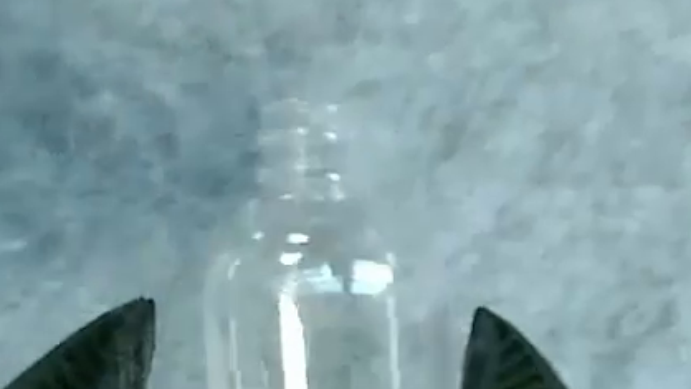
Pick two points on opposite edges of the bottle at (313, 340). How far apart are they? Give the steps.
Real size ≈ 5.0 cm
Edges: (205, 340), (450, 340)
Size in the image = 450 - 205 = 245 px
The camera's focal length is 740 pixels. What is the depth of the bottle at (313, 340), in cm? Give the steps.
Distance from the camera = focal length × real size / size in the image = 740 × 5.0 / 245 = 15.1 cm
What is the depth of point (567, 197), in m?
0.151
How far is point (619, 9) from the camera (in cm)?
14.5
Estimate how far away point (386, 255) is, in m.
0.148
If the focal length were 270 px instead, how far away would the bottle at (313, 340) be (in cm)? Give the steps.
Distance from the camera = focal length × real size / size in the image = 270 × 5.0 / 245 = 5.5 cm
